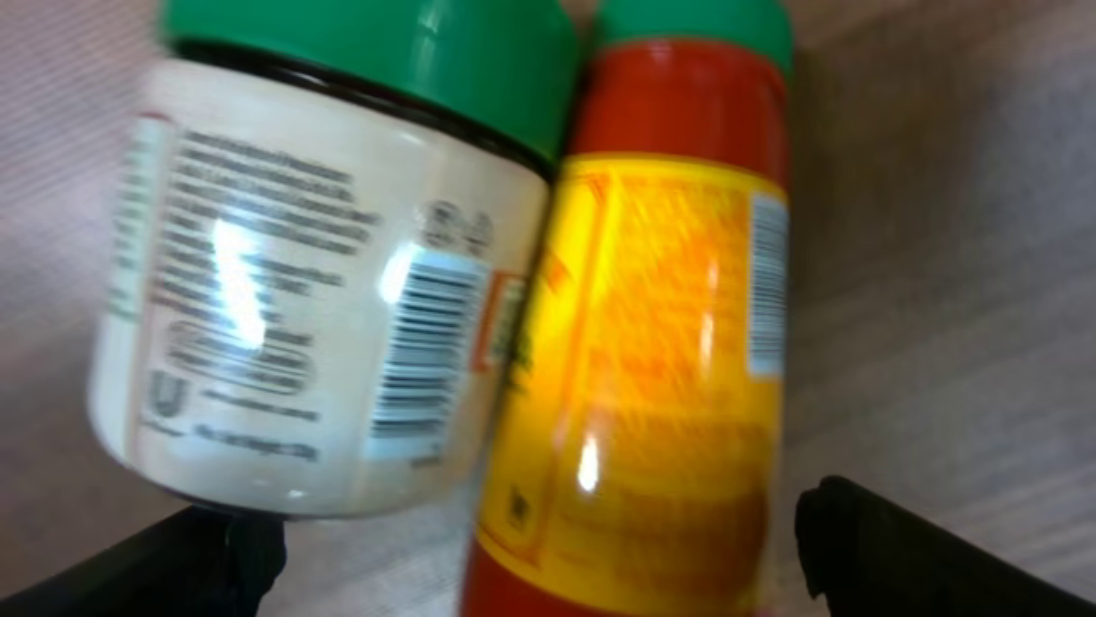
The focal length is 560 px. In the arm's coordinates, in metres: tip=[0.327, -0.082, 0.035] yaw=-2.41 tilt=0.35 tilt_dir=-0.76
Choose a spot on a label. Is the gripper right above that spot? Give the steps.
Label: at (625, 513)
Going straight down, the gripper lands at: (543, 506)
Gap right in the image: about 0.013 m
Gap up in the image: about 0.004 m
Image right, in the arm's axes = (cos(yaw), sin(yaw)) = (cos(-2.41), sin(-2.41)) = (-0.744, -0.668)
Image up, in the arm's axes = (-sin(yaw), cos(yaw)) = (0.668, -0.744)
Move = gap right * image right + gap up * image up = 0.013 * (-0.744, -0.668) + 0.004 * (0.668, -0.744) = (-0.007, -0.012) m
Goal = tip + move = (0.327, -0.082) + (-0.007, -0.012) = (0.320, -0.094) m
Length of the move = sqrt((-0.007)^2 + (-0.012)^2) = 0.014 m
Lined up (within 0.02 m)? 0.014 < 0.02, so yes
